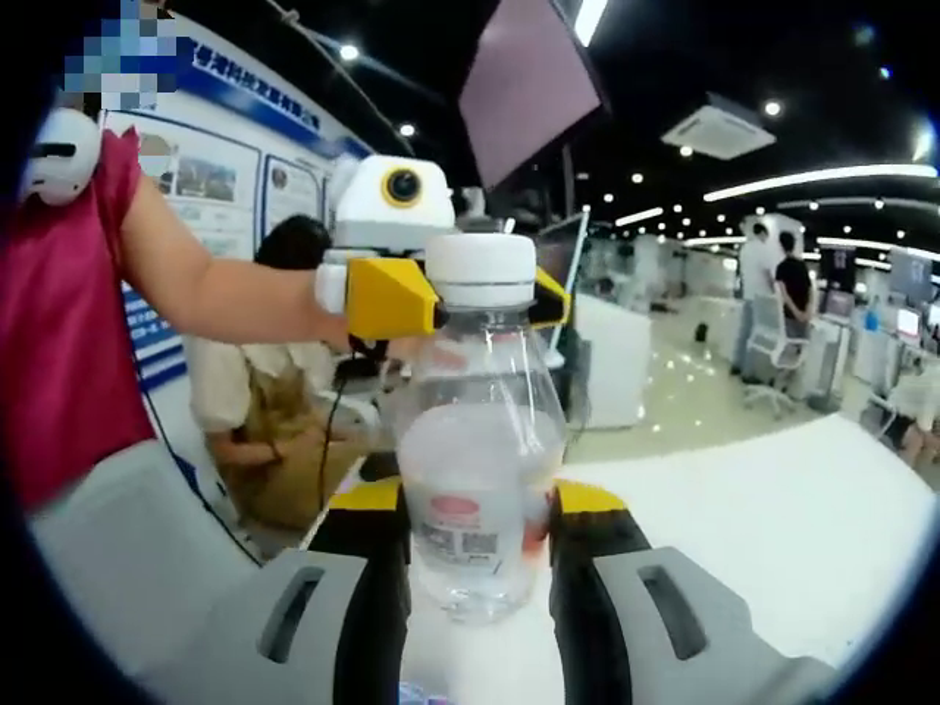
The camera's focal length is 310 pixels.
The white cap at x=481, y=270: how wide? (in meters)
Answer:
About 0.018 m
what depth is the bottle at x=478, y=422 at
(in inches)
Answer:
About 3.2 in
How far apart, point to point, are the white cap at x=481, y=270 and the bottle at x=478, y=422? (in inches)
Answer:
About 1.5 in
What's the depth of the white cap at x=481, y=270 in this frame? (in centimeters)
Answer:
About 7.7 cm
